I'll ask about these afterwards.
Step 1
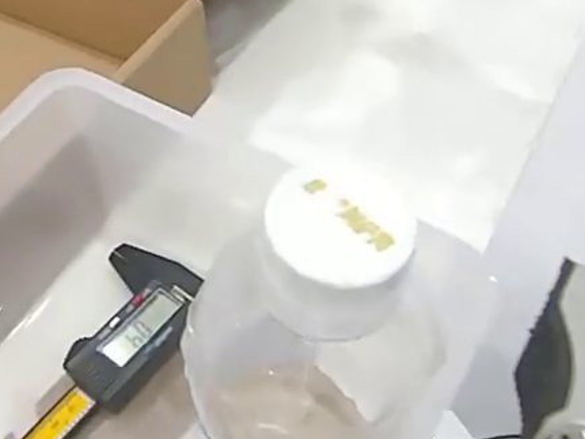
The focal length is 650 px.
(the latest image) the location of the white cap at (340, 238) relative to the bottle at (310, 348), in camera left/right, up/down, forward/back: 0.1 inches right, 0.9 inches up and 0.9 inches back
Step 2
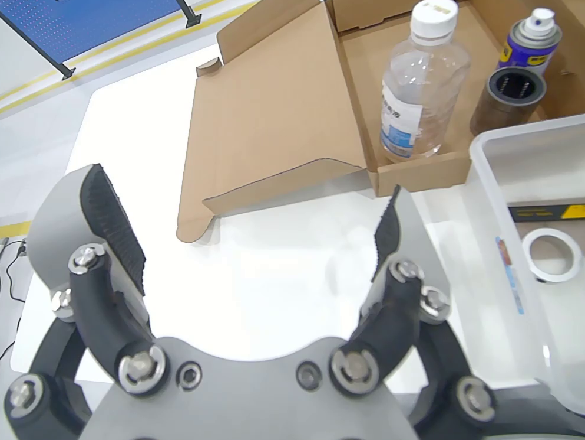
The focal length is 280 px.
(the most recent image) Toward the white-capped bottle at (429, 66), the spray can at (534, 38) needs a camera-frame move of 4.9 inches left, 1.7 inches down and 1.1 inches back.
